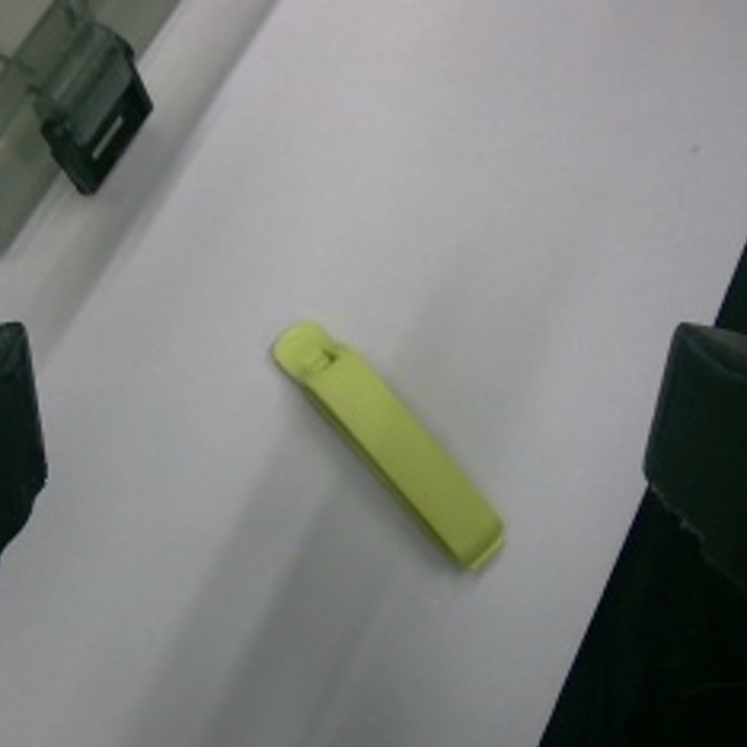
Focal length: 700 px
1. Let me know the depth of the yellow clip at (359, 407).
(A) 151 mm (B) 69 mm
(A) 151 mm
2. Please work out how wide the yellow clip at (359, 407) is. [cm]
1.4 cm
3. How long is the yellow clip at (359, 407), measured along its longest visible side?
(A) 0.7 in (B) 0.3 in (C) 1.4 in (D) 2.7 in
(D) 2.7 in
